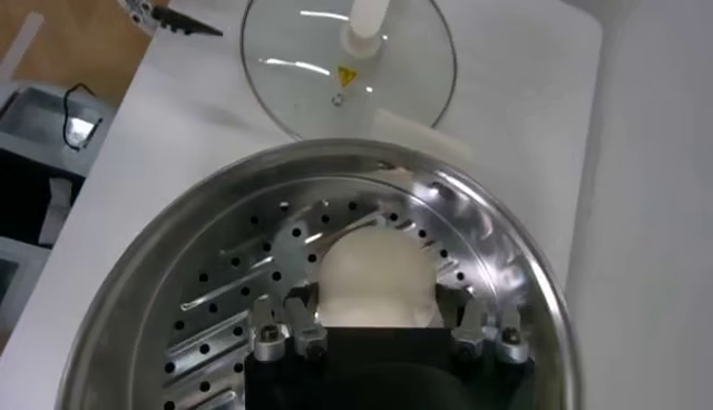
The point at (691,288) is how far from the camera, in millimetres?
352 mm
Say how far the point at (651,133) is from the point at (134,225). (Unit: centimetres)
62.6 cm
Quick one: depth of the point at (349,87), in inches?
18.7 in
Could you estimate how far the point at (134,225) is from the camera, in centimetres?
39.6 cm
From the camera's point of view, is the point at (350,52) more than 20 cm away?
yes
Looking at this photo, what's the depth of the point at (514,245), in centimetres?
24.9 cm
